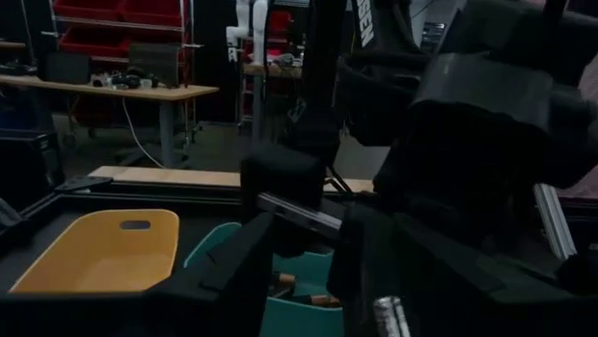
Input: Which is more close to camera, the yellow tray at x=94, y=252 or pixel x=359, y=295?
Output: Pixel x=359, y=295
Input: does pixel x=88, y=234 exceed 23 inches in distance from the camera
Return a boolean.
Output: False
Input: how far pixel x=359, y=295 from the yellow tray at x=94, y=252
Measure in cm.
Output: 32.3 centimeters
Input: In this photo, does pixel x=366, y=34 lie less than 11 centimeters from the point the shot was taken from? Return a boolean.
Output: False
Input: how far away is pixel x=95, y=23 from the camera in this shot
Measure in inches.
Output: 116.9 inches
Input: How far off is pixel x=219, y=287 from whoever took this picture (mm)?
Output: 60 millimeters
